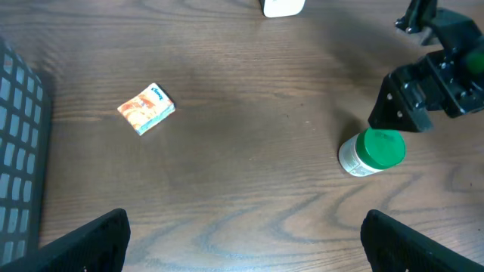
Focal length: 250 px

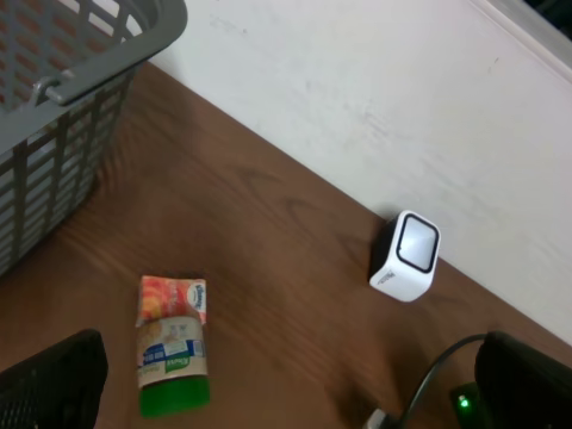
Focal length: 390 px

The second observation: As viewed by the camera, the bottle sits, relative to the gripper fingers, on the left.
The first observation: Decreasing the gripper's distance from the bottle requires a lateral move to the right.
